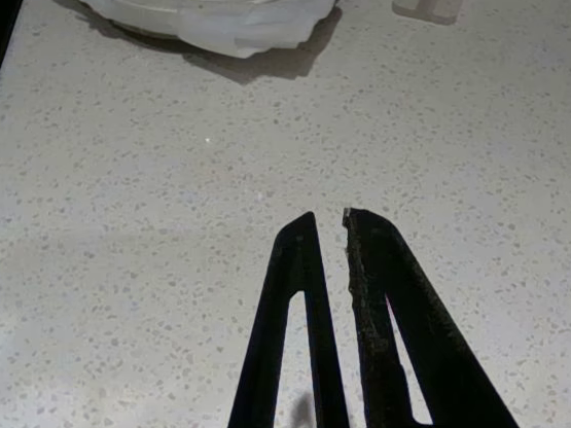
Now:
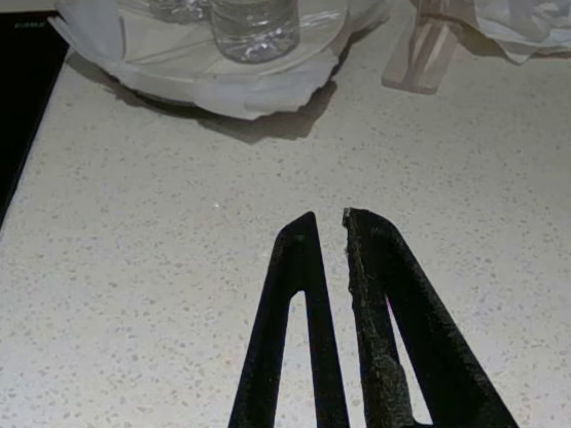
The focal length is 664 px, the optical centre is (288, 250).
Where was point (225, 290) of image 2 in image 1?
[216, 262]
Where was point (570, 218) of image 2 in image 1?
out of view
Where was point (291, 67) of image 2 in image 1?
out of view
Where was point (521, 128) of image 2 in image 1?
[551, 65]
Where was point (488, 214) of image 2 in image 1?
[512, 171]
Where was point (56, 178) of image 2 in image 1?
[22, 125]
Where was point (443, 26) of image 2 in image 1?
out of view
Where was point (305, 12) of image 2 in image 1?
out of view
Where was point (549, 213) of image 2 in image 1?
out of view
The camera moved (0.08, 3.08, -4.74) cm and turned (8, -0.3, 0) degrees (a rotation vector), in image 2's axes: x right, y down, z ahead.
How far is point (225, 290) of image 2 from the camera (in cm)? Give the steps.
In image 1: (216, 262)
Lens distortion: small
With the camera's turn undone = (216, 262) rotated by (-8, 0.3, 0) degrees = (219, 356)
Shift in y = 356 - 290 = 66 px
Pixels from centre = 356 - 250 = 106 px
Depth = (focal length * move down - pixels from centre * move ahead) / shift = (664 * 3.08 - 106 * (-4.74)) / 66 = (2045.12 - (-502.44)) / 66 = 2547.56 / 66 = 38.6 cm
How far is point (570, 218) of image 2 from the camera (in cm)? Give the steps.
In image 1: out of view, so can't triangulate
Estimated depth ≈ 41.7 cm
